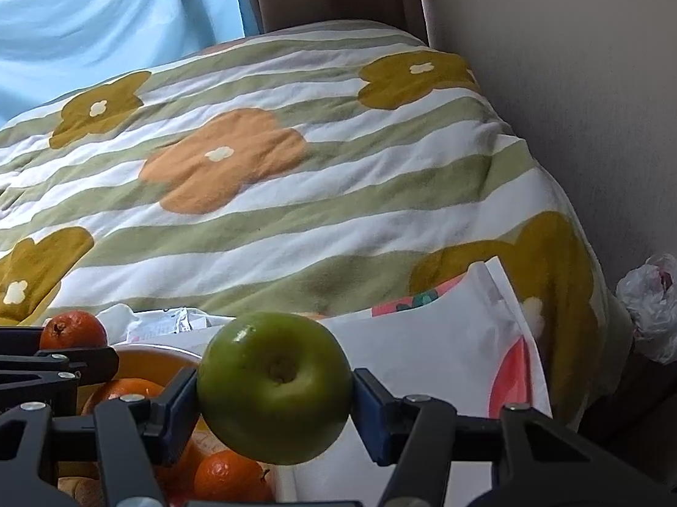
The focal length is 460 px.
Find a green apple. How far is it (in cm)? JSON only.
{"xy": [274, 385], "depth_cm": 12.0}
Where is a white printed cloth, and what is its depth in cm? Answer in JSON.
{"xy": [435, 359], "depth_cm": 24.3}
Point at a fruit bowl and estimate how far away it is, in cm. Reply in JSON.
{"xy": [149, 359], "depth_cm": 25.3}
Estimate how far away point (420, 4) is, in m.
1.080
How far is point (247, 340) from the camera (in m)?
0.124
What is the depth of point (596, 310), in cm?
42.5
